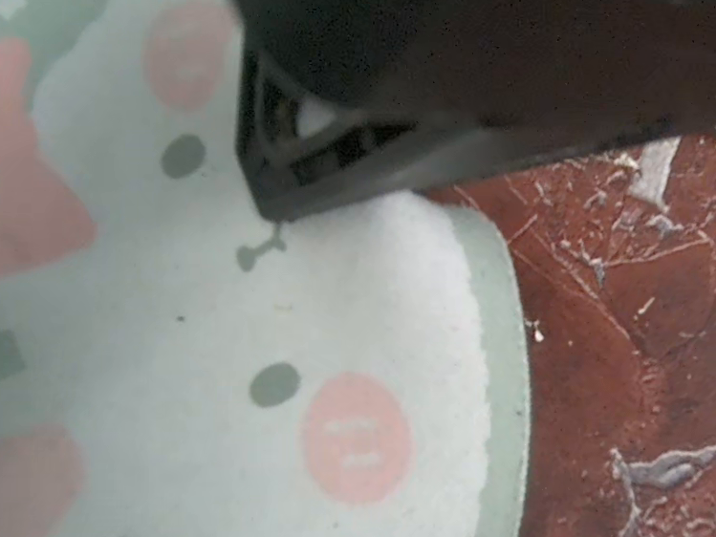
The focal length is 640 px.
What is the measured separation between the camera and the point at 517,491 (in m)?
0.110

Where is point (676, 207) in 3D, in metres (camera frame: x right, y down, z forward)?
(0.071, -0.013, 0.134)

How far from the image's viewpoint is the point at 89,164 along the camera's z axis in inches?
5.69

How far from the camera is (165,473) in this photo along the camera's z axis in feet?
0.385

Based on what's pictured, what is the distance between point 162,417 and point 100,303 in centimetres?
2.4

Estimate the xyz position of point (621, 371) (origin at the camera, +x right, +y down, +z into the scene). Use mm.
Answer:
(53, 19, 120)

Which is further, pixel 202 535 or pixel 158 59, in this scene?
pixel 158 59

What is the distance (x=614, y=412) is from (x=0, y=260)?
11.6 cm

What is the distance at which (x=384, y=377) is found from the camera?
0.121 m

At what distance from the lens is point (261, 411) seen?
0.120 m

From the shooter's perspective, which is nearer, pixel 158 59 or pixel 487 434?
pixel 487 434

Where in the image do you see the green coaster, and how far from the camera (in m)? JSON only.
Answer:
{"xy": [52, 404], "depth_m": 0.123}

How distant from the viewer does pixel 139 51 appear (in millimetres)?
156

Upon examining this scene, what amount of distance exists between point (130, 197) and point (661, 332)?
0.108 m

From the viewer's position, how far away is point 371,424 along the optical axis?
0.117m

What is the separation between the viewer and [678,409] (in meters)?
0.115

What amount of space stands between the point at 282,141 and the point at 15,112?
6.3 centimetres

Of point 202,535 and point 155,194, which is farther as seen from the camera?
point 155,194
